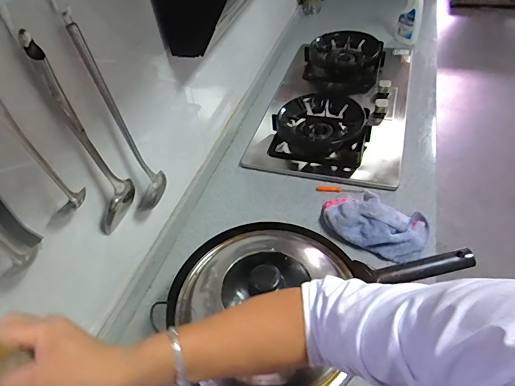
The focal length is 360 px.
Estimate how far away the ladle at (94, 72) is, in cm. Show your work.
Endpoints: (67, 8), (151, 210)
True size ≈ 37.1 cm
Apparent size = √((151 − 67)² + (210 − 8)²) = 219 px
Distance = focal length × true size / apparent size = 360 × 37.1 / 219 = 61.0 cm
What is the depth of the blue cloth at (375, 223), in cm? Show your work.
Endpoints: (324, 203), (426, 247)
True size ≈ 25.1 cm
Apparent size = √((426 − 324)² + (247 − 203)²) = 111 px
Distance = focal length × true size / apparent size = 360 × 25.1 / 111 = 81.4 cm
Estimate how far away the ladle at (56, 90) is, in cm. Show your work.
Endpoints: (23, 28), (113, 232)
True size ≈ 35.5 cm
Apparent size = √((113 − 23)² + (232 − 28)²) = 223 px
Distance = focal length × true size / apparent size = 360 × 35.5 / 223 = 57.3 cm
